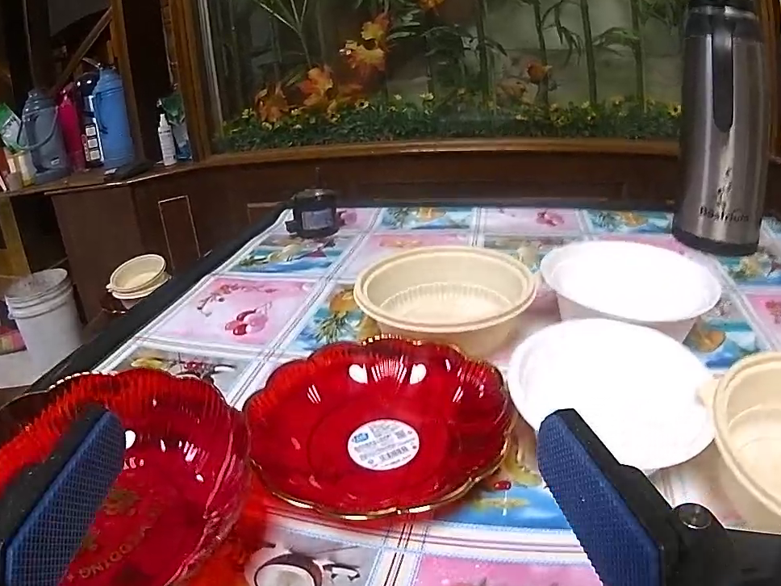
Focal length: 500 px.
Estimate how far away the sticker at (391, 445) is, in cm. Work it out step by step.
Real size: about 4.3 cm
Opposite edges: (347, 445), (419, 445)
Apparent size = 419 - 347 = 72 px
Distance from the camera = focal length * real size / apparent size = 500 * 4.3 / 72 = 29.9 cm
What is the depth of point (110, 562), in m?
0.21
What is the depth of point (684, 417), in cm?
21.5
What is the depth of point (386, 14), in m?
1.26
